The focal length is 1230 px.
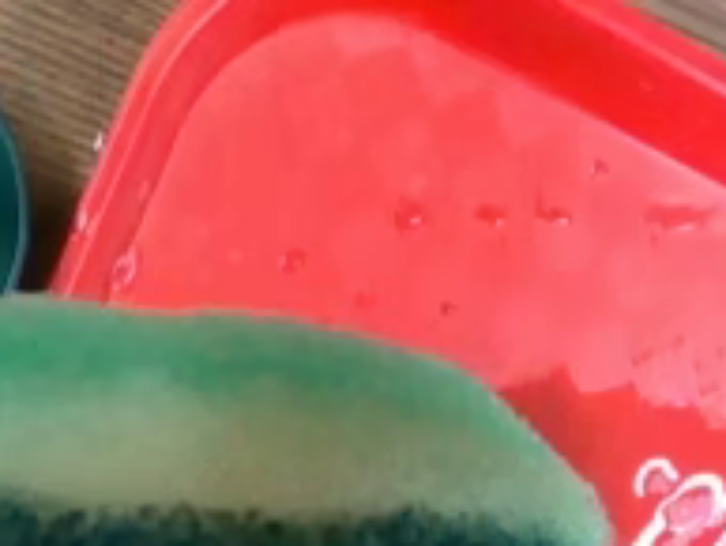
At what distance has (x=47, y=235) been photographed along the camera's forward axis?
0.648ft

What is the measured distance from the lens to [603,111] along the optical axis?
23.4 cm

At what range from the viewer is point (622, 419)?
246 millimetres

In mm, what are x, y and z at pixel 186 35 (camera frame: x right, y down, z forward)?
(-27, -35, 186)

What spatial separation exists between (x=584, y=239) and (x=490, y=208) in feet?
0.07

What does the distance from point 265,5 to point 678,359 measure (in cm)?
10.9

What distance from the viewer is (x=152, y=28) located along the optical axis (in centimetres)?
20.3

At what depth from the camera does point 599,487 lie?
0.808ft

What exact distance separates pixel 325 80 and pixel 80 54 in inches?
1.64

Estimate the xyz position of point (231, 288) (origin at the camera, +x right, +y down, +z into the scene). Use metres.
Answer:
(-0.023, 0.003, 0.211)

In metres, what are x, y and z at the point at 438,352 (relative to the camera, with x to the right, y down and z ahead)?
(0.013, 0.015, 0.228)

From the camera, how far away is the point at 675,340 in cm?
24.9

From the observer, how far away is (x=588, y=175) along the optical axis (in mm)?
236

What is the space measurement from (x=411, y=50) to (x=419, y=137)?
1.5 cm

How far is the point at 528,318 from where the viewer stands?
0.23m

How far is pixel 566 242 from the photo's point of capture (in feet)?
0.78
